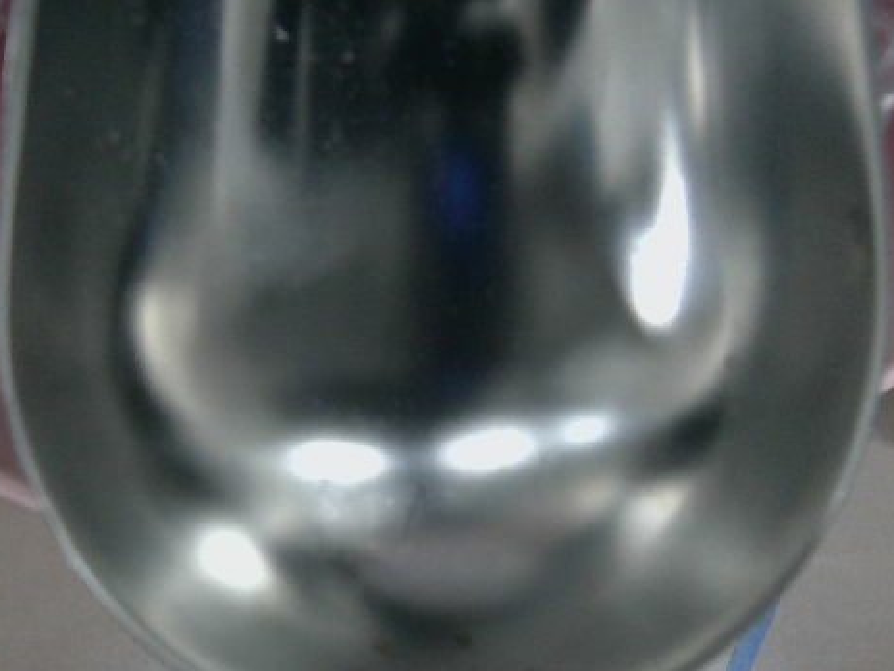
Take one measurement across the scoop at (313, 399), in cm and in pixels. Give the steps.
True size ~ 12.4 cm
Endpoints: (10, 399), (871, 399)
Size in pixels = 871 - 10 = 861 px
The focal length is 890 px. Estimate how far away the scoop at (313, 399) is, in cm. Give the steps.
Depth = focal length * true size / size in pixels = 890 * 12.4 / 861 = 12.8 cm
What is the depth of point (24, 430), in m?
0.112
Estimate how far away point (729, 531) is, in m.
0.125
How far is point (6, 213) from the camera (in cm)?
11.0
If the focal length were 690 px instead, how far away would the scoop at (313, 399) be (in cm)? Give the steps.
Depth = focal length * true size / size in pixels = 690 * 12.4 / 861 = 9.9 cm
